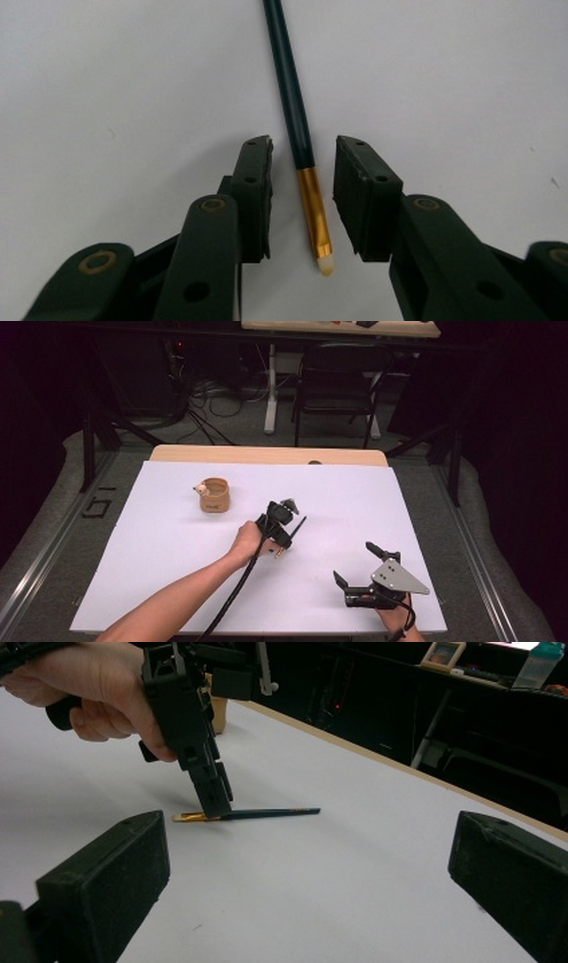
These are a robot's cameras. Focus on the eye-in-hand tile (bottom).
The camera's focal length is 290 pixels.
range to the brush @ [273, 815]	29.6 centimeters
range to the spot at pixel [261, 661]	21.2 centimeters
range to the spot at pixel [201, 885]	21.2 centimeters
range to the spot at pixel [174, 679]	18.2 centimeters
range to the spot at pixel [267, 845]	26.1 centimeters
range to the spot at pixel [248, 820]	28.4 centimeters
